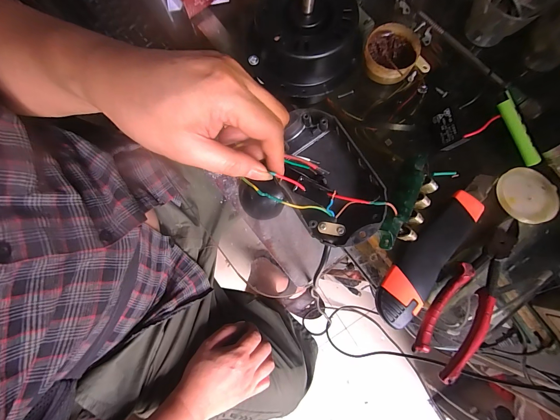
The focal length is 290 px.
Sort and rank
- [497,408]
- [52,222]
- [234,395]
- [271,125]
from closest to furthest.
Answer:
[271,125] < [52,222] < [234,395] < [497,408]

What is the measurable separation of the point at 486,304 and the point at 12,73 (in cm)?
45.2

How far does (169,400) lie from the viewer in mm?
401

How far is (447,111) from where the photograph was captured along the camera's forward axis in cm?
28.3

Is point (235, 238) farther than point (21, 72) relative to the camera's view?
Yes

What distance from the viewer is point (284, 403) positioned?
1.606 feet

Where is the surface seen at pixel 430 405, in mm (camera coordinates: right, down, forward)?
(548, 711, 1054)

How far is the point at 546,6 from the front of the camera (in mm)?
271

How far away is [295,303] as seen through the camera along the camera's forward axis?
40.10 inches

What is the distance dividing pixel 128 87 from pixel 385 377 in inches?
47.16

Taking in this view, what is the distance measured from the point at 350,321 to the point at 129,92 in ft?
3.550

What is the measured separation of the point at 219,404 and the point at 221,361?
6.1 cm

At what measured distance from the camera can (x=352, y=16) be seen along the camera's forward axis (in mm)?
245

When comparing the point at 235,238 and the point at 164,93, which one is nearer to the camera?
the point at 164,93

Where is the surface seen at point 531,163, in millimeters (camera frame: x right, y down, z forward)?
(247, -46, 285)

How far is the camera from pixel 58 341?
28.1 cm

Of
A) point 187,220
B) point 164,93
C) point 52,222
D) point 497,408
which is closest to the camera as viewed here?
point 164,93

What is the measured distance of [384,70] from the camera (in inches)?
11.60

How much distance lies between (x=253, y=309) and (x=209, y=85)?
496mm

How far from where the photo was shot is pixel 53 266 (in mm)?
274

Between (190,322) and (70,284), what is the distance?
0.744ft

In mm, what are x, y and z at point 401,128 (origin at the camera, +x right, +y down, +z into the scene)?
(133, -89, 317)

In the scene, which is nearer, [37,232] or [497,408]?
[37,232]
